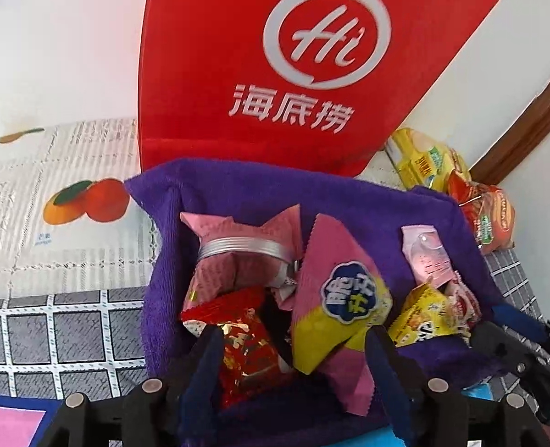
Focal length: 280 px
The camera depth at pixel (217,155) is 226 mm.
Of pixel (347,372) and pixel (276,225), the more remote from the camera is pixel (276,225).
Behind pixel (201,391), at a greater camera distance, sits pixel (187,338), by 68 mm.
